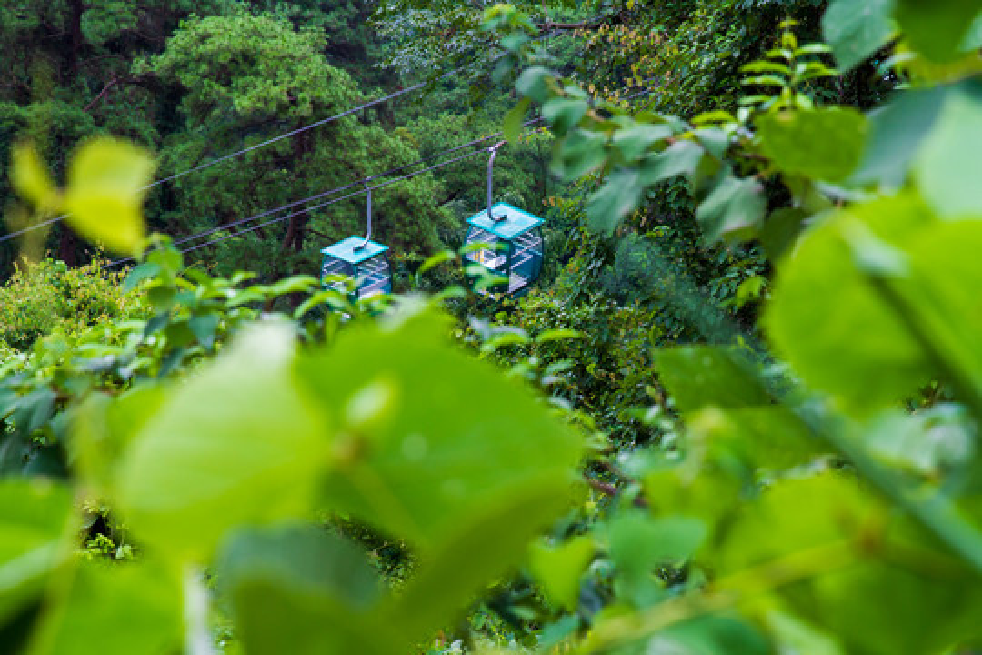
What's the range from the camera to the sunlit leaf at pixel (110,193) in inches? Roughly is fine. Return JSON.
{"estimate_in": 22}
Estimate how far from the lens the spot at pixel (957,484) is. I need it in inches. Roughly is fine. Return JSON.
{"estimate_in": 22}
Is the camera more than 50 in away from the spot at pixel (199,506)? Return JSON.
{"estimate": false}
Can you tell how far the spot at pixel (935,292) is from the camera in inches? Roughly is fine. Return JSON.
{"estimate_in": 22}
